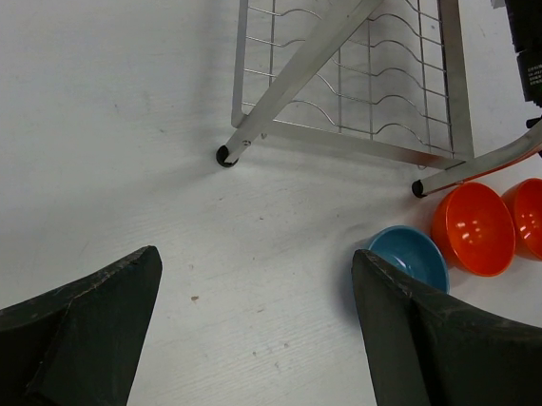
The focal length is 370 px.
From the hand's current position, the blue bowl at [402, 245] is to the right.
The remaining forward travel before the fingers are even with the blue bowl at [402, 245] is 166 mm.
